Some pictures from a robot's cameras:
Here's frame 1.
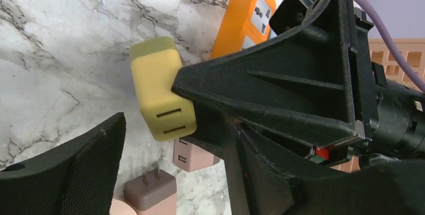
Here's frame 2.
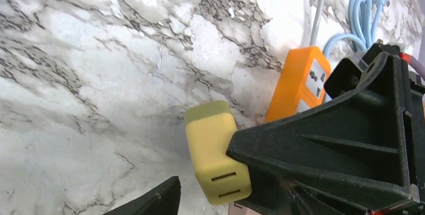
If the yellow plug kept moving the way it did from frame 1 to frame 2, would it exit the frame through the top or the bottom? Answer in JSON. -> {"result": "the bottom"}
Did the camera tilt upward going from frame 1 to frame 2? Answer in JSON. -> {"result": "yes"}
